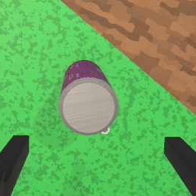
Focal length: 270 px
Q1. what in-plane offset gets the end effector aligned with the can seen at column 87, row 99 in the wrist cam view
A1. 0.4 cm left / 0.9 cm up

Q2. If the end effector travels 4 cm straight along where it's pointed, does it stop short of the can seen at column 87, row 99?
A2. Yep

